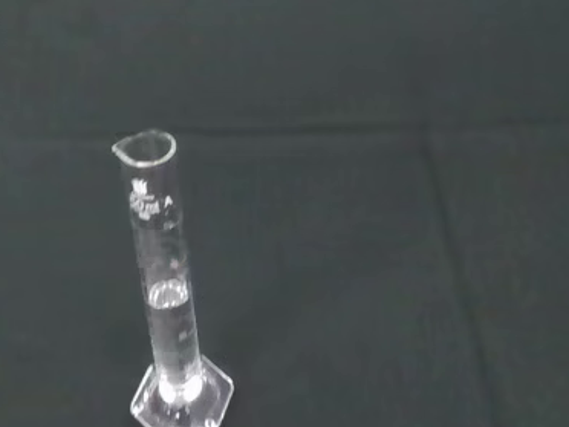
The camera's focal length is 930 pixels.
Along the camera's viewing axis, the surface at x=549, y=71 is 0.832 m out.
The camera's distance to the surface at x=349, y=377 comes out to 0.589 m.
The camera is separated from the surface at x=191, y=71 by 0.841 m.
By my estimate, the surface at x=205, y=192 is 0.720 m from the camera.
